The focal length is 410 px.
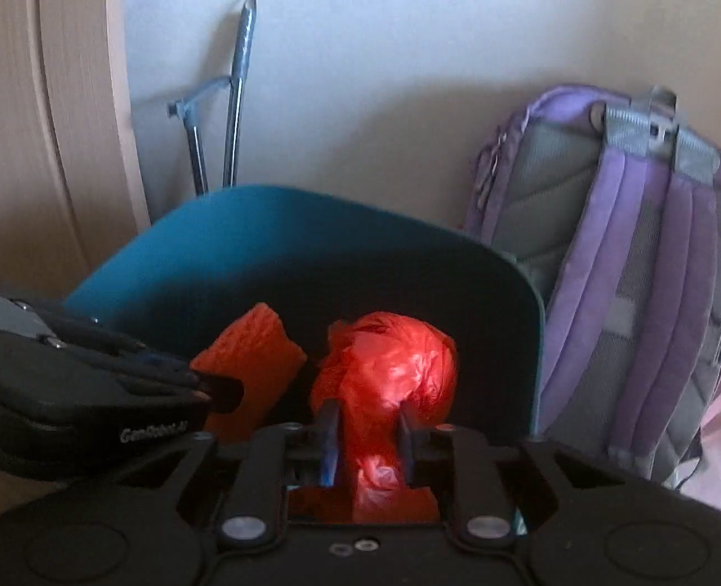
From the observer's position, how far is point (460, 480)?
70 millimetres

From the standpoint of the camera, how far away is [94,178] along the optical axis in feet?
1.601

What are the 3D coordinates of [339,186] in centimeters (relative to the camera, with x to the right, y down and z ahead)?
(-2.9, -14.2, 53.7)

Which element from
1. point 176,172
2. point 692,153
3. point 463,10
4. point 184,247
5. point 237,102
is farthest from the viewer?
point 176,172

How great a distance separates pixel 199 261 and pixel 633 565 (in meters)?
0.278

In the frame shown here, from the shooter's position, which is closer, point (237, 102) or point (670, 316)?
point (670, 316)

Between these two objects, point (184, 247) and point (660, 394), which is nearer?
point (184, 247)

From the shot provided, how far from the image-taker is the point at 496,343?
234 mm

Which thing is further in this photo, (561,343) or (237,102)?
(237,102)

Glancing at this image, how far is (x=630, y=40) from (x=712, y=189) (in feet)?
0.592

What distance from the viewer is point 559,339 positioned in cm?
33.4

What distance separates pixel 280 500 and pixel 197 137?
1.572 ft

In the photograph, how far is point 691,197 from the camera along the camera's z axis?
0.957 feet

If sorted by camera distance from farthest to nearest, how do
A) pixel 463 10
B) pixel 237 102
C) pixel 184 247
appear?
pixel 237 102
pixel 463 10
pixel 184 247

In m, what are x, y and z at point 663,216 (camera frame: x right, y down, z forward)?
(0.287, -0.076, 0.310)

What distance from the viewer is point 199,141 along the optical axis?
0.454 meters

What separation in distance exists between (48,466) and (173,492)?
1.25 inches

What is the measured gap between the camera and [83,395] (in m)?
0.074

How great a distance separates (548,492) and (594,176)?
1.134ft

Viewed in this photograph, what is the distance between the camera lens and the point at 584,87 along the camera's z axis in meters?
0.332

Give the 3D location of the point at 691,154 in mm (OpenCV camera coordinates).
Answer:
(324, -142, 291)

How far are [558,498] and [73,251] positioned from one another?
0.751 metres

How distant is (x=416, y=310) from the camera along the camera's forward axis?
0.284m
